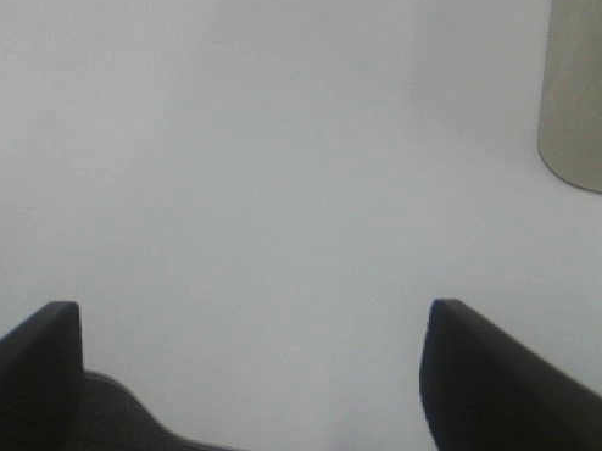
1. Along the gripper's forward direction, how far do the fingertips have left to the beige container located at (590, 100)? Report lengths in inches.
9 inches along the approach axis.
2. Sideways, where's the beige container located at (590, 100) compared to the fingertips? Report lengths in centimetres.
From here, 19 centimetres to the right.
